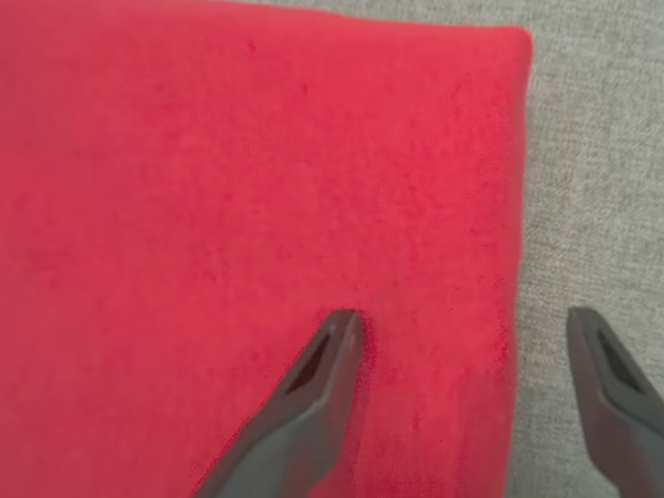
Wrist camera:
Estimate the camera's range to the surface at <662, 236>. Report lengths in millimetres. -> 109 millimetres
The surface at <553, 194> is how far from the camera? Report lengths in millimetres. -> 118 millimetres
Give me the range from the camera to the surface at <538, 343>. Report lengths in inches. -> 4.5 inches
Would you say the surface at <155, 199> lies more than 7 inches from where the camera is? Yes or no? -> No
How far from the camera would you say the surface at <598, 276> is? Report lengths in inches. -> 4.4 inches
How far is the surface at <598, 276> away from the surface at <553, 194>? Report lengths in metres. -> 0.022 metres
